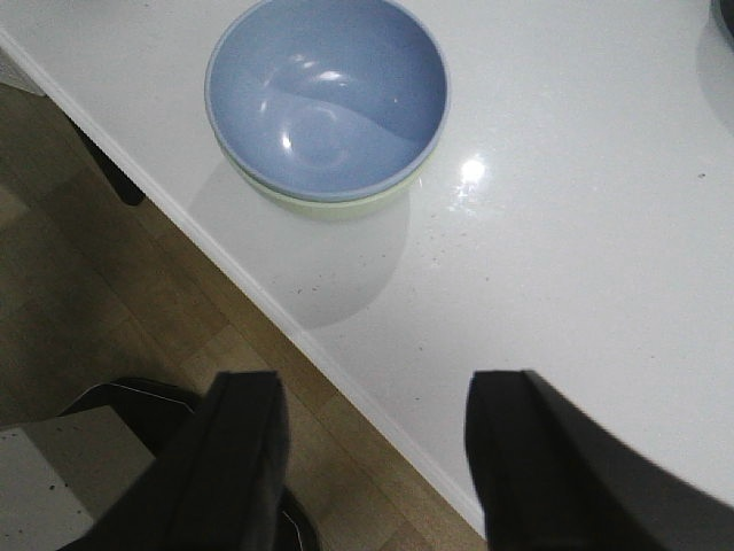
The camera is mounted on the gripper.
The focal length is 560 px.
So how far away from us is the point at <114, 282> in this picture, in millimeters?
1165 mm
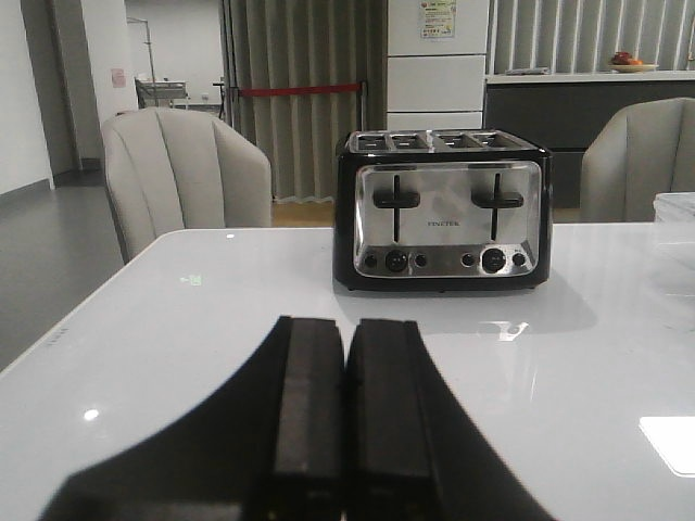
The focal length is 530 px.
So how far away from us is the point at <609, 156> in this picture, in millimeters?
1602 mm
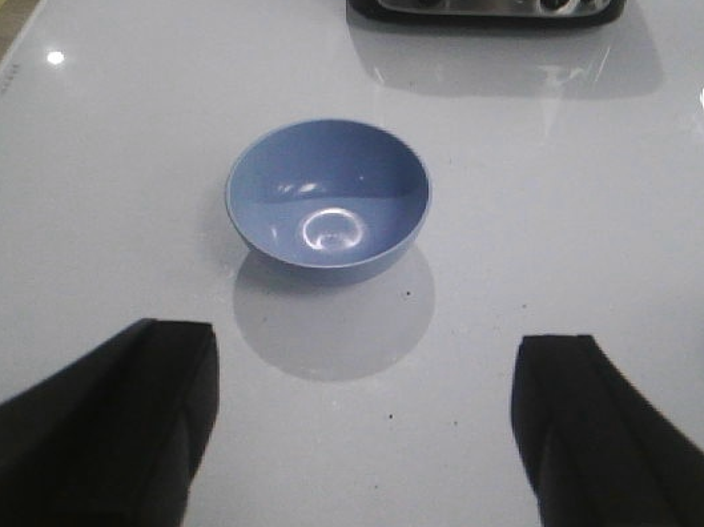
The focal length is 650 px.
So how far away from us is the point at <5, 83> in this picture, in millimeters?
577 mm
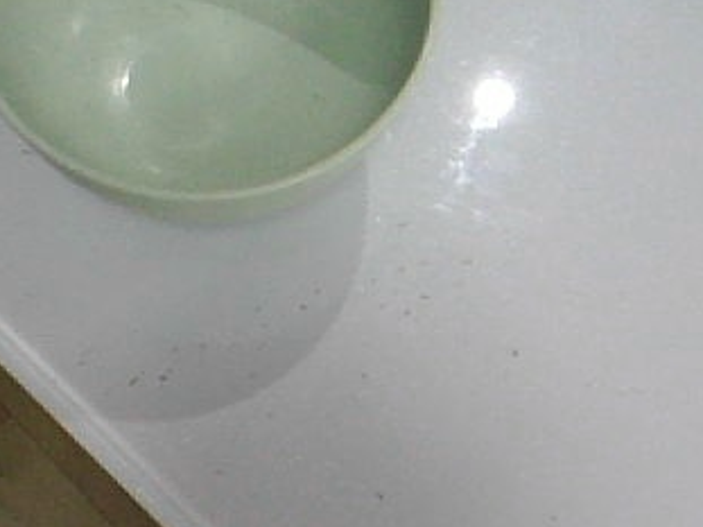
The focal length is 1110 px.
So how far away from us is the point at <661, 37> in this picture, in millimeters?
395 mm
